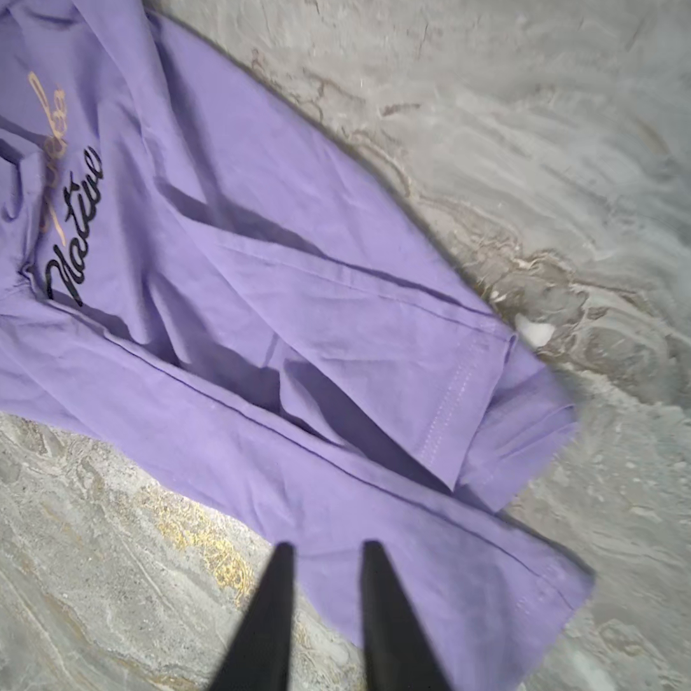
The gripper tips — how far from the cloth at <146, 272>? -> About 25.4 cm straight-line.
